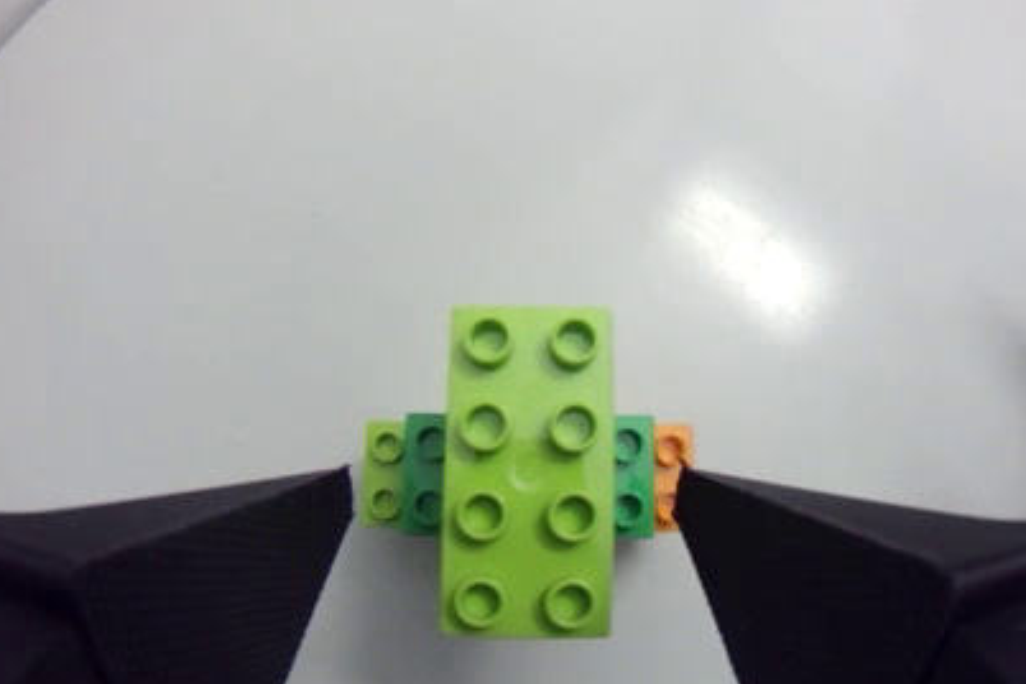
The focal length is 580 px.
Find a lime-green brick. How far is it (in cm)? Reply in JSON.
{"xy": [532, 565], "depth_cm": 9.6}
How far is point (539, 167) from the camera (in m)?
0.226
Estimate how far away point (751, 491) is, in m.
0.085
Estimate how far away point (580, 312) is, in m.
0.102
